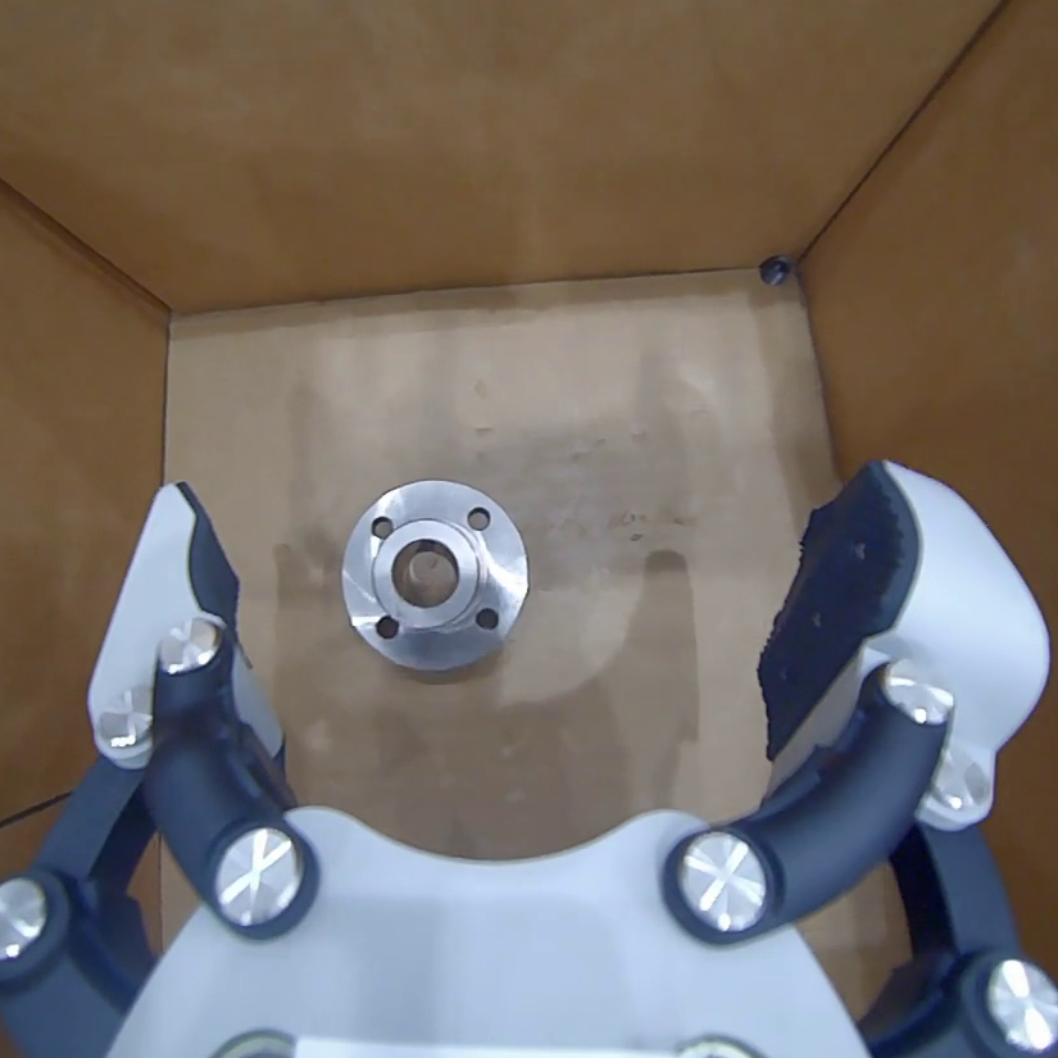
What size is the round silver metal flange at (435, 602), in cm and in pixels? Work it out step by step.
Actual size ≈ 5.6 cm
Opposite edges: (435, 480), (435, 670)
Size in the image = 670 − 480 = 190 px
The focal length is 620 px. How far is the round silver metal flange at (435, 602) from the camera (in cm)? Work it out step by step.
Distance = focal length × actual size / size in the image = 620 × 5.6 / 190 = 18.3 cm
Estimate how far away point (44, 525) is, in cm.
15.1
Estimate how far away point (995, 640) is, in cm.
6.8
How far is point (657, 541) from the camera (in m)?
0.19
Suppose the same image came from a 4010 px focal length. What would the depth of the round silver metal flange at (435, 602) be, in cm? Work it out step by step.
Distance = focal length × actual size / size in the image = 4010 × 5.6 / 190 = 118.2 cm
